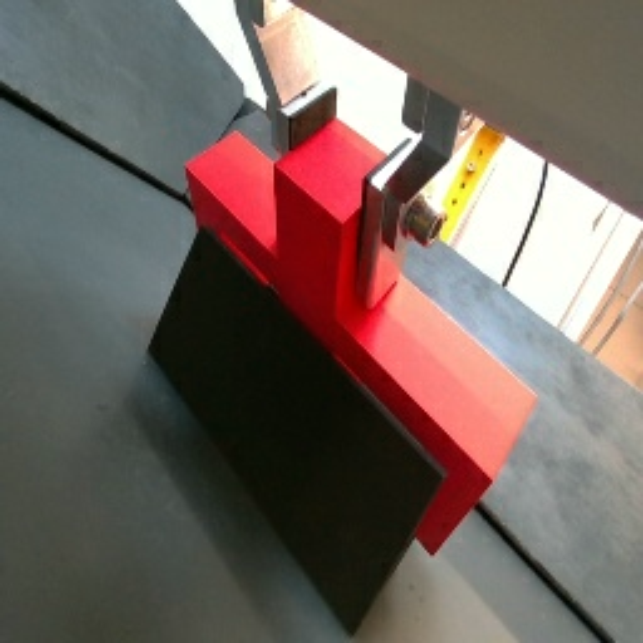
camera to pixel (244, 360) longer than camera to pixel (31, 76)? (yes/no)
no
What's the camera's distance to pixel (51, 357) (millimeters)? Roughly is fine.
about 128 millimeters
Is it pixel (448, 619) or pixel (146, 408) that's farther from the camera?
pixel (448, 619)
